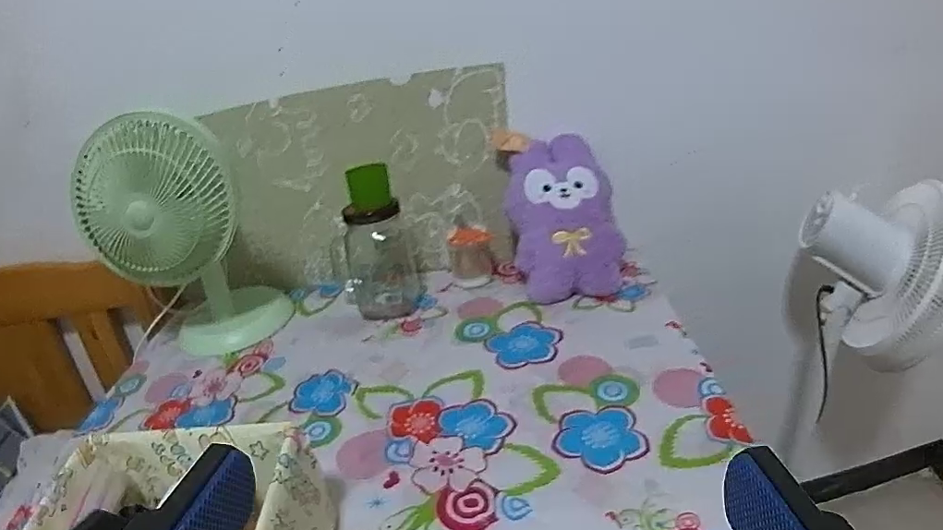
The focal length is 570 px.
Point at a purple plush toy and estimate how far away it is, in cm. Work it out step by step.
Position in the image: (572, 245)
Endpoints: (515, 229), (610, 210)
Span in pixels = √((610 − 515)² + (229 − 210)²) = 97 px
True span ≈ 12.2 cm
Depth = focal length × true span ÷ span in pixels = 570 × 12.2 ÷ 97 = 71.7 cm
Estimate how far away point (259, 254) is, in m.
0.824
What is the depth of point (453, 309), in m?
0.716
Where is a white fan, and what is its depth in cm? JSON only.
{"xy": [905, 266], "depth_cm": 62.9}
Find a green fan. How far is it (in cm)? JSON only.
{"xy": [151, 178], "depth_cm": 53.7}
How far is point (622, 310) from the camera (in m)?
0.659
